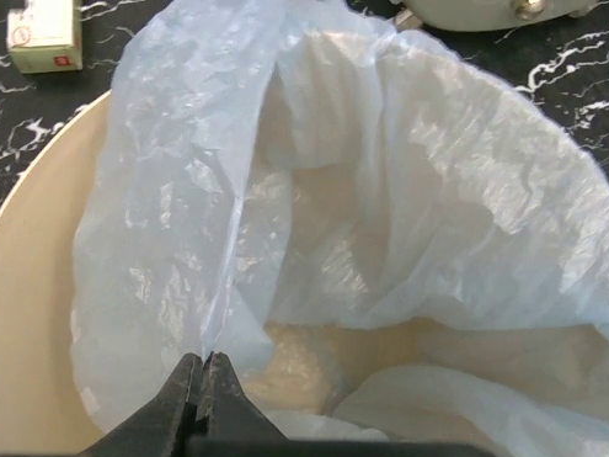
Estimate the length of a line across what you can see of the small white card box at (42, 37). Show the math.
Physical span ≈ 6.1 cm
Opposite edges: (6, 37), (81, 37)
Span in pixels = 81 - 6 = 75 px
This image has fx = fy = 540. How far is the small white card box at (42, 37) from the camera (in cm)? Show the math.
Depth = focal length × physical span / span in pixels = 540 × 6.1 / 75 = 43.9 cm
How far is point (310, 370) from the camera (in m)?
0.328
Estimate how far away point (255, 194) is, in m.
0.238
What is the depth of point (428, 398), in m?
0.248
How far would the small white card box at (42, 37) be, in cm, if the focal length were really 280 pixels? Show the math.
Depth = focal length × physical span / span in pixels = 280 × 6.1 / 75 = 22.8 cm
